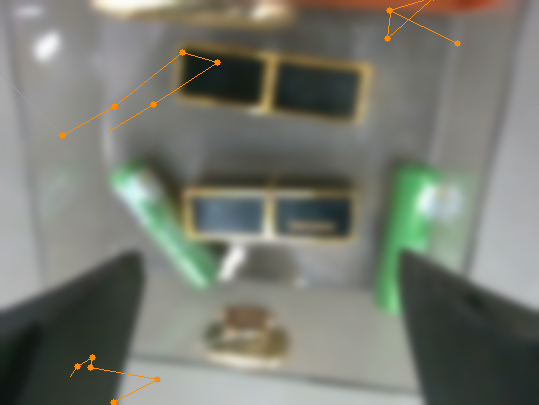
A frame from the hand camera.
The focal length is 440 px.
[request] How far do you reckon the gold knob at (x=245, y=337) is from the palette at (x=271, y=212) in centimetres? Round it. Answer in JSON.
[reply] {"result_cm": 6}
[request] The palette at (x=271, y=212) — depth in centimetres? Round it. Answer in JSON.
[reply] {"result_cm": 19}
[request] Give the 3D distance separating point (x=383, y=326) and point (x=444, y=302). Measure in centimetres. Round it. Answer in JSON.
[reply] {"result_cm": 13}
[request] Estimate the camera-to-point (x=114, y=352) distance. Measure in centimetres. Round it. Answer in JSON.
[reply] {"result_cm": 12}
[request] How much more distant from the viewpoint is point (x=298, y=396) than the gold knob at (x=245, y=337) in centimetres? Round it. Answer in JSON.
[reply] {"result_cm": 6}
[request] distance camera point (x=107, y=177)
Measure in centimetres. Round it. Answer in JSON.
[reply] {"result_cm": 22}
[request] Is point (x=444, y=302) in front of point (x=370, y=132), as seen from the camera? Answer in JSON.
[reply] {"result": true}
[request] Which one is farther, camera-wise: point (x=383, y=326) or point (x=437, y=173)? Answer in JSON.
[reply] {"result": "point (x=383, y=326)"}
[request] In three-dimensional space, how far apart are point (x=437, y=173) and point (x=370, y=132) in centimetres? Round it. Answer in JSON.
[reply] {"result_cm": 4}
